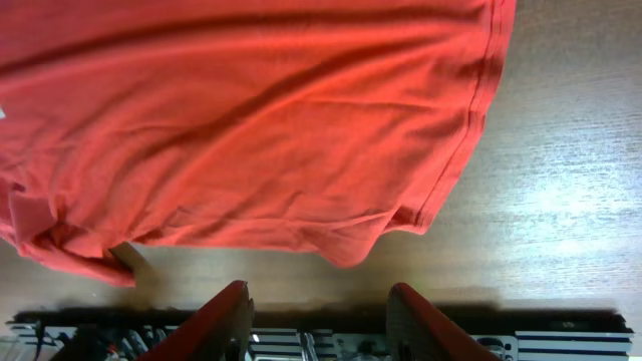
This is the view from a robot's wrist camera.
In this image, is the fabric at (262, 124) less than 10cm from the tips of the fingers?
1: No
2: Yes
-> 1: No
